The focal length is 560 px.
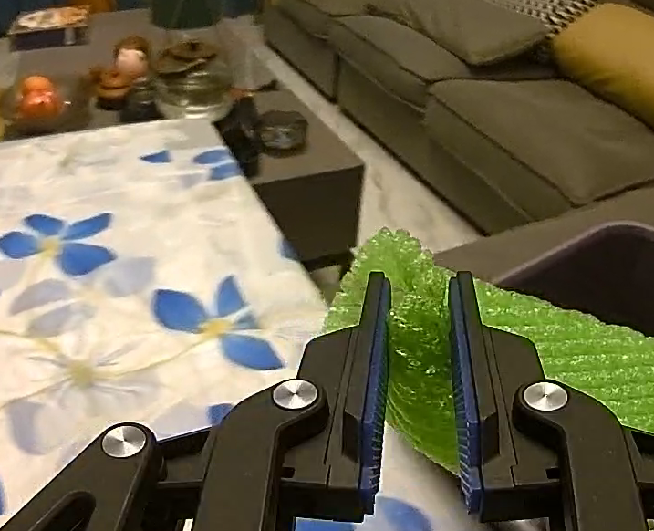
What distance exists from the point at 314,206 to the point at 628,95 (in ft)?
3.221

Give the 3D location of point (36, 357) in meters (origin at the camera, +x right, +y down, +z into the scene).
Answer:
(-0.182, 0.064, 0.312)

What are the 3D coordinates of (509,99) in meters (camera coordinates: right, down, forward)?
(0.475, -0.428, 1.349)

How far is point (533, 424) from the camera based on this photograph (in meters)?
0.073

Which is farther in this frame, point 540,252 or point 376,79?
point 376,79

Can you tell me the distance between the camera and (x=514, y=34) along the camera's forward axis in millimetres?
1523

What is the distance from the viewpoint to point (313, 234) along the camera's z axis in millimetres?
1050

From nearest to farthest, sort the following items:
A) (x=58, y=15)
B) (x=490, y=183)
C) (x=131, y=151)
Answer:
1. (x=131, y=151)
2. (x=490, y=183)
3. (x=58, y=15)

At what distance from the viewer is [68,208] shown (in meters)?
0.429

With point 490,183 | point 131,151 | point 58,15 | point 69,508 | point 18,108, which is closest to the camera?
point 69,508

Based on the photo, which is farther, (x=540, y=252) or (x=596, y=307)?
(x=540, y=252)

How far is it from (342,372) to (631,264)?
0.343 m

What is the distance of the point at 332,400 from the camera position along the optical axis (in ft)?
0.276

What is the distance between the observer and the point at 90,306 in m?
0.350

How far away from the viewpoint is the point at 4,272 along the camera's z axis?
363 mm

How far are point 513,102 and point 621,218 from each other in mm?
538

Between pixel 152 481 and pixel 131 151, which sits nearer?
pixel 152 481

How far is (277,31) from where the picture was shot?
7.876 ft

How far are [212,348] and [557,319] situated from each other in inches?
9.82

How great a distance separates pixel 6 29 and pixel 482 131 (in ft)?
8.746

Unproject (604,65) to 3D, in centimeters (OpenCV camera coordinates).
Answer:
(79.9, -56.4, 138.6)

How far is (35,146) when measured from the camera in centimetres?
49.9

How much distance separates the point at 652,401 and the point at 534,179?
114.1 centimetres
